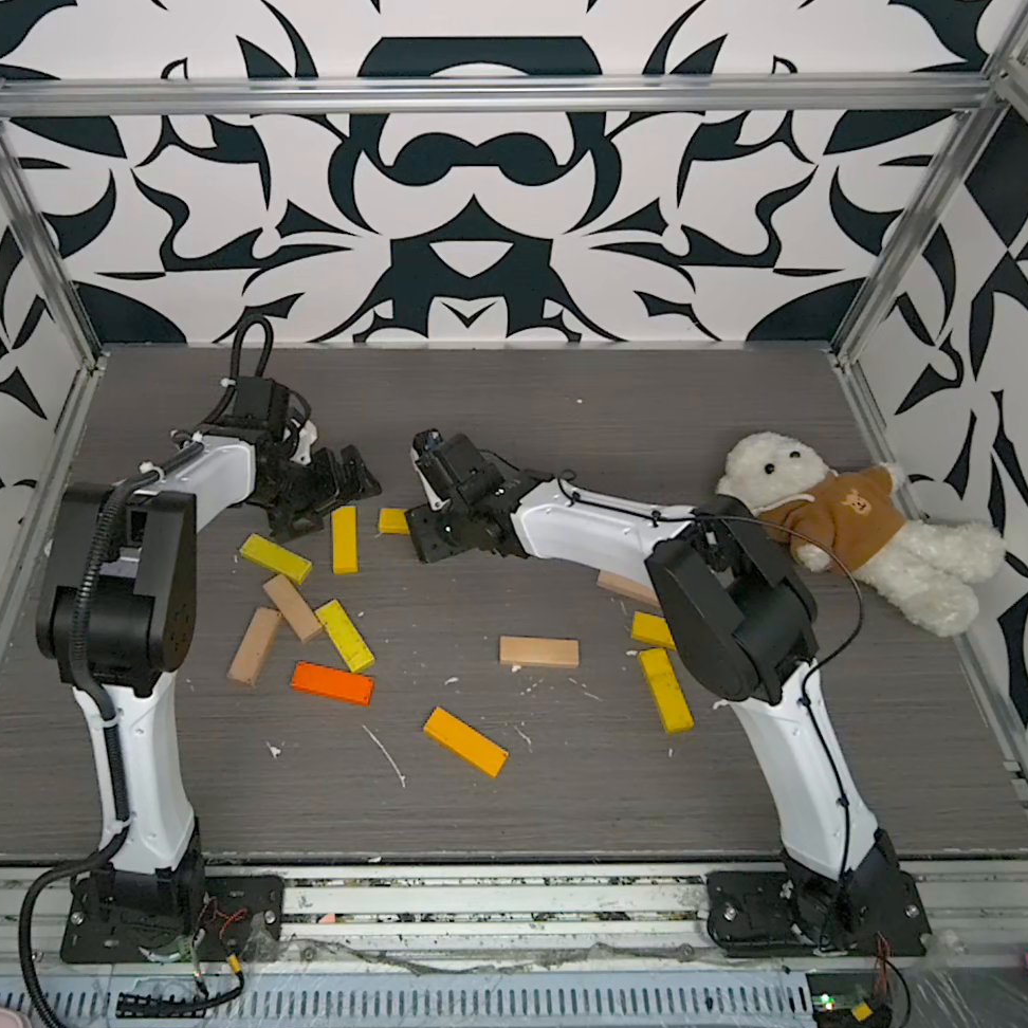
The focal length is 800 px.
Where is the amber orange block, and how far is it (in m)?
(470, 746), 0.853 m
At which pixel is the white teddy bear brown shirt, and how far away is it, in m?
(926, 573), 0.906 m
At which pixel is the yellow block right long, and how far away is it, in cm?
(674, 712), 87.2 cm
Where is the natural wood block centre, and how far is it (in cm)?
(513, 648), 91.8 cm
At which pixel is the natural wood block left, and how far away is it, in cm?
(248, 662), 90.6 cm
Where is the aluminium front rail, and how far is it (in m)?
(985, 913), 0.773 m
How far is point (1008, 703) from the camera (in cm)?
94.6
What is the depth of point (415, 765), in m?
0.847
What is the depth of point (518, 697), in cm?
89.5
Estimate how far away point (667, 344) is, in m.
1.267
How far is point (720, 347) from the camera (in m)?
1.277
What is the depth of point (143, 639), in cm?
54.1
